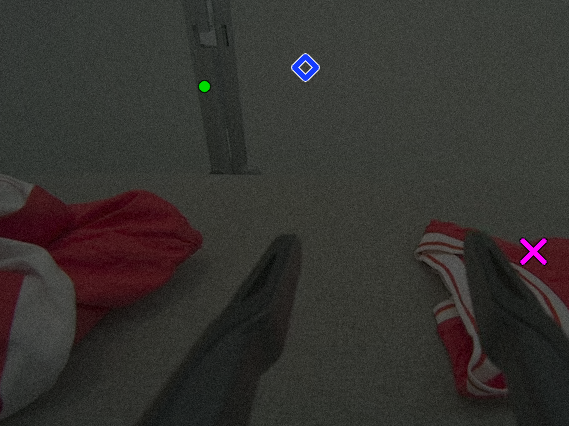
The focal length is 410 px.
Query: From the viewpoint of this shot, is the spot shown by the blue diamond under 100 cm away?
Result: Yes
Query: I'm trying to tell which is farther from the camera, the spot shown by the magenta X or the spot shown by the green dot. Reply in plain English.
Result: The spot shown by the green dot is deeper.
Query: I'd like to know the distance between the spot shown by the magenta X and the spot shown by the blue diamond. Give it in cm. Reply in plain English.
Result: About 58 cm apart.
